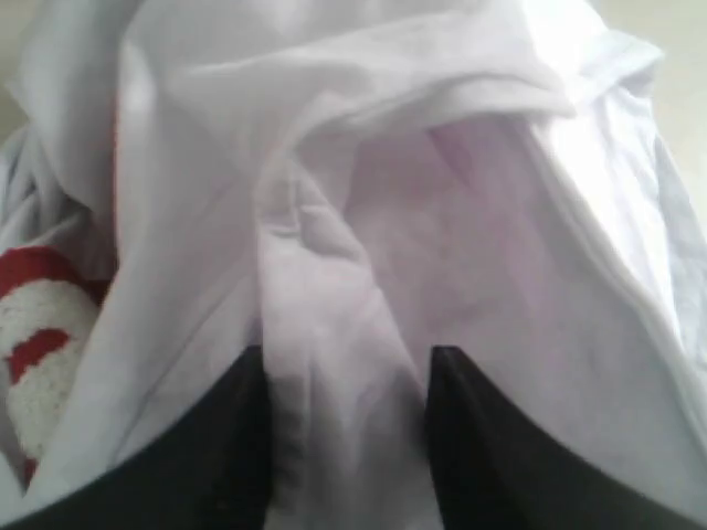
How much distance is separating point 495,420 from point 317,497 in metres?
0.037

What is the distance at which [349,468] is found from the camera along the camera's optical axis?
100 millimetres

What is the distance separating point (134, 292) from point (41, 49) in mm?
81

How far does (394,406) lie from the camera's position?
0.354 feet

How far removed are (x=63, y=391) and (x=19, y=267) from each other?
0.119 feet

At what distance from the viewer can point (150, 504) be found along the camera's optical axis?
0.205ft

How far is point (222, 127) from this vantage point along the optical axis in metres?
0.122

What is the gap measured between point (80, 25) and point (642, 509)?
0.539 ft

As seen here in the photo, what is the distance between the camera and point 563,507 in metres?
0.063

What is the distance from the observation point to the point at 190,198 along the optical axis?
0.121 meters

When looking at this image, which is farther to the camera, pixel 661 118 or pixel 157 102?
pixel 661 118

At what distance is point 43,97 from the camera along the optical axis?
146mm

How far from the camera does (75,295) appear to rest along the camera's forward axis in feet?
0.485

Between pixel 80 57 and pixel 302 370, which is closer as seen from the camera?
pixel 302 370

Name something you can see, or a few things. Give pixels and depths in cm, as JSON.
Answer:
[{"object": "red lettering", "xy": [40, 336], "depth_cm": 13.9}]

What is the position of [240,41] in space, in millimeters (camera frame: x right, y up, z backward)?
(-25, 45, -125)

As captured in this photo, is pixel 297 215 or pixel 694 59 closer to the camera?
pixel 297 215

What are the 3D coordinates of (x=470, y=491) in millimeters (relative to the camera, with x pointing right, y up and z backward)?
(19, -40, -86)
